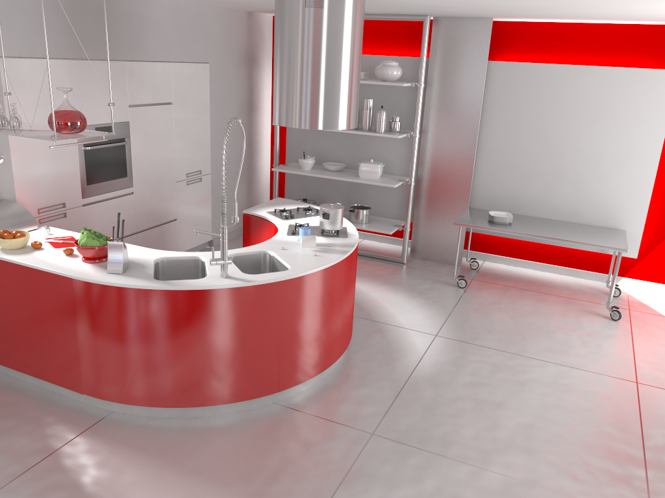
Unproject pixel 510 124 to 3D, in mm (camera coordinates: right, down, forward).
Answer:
(1826, -1274, 5899)

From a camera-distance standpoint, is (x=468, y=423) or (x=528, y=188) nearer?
(x=468, y=423)

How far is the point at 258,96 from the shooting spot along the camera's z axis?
23.0 feet

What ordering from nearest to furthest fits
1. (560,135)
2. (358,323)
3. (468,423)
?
(468,423) < (358,323) < (560,135)

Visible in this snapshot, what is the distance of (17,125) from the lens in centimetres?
351

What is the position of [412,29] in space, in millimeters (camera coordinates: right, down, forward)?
(883, -2420, 6341)

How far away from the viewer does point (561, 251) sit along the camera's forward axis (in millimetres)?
6313

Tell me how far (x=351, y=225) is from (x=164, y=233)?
223cm

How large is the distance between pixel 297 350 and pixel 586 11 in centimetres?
356

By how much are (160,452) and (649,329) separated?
4244 millimetres

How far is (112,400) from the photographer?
3.48m

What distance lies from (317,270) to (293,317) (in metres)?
0.33

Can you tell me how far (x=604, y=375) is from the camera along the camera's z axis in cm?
429

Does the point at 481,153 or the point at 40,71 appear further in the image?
the point at 481,153

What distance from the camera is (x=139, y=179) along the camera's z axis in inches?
212

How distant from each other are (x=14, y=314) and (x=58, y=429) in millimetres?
803

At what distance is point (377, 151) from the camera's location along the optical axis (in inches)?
259

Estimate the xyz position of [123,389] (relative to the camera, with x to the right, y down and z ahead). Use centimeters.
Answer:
(-125, 84, 343)

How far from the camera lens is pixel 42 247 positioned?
12.2 feet

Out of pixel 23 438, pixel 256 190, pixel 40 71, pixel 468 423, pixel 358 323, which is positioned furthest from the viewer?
pixel 256 190

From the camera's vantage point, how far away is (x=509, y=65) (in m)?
5.75

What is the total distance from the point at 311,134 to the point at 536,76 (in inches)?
101
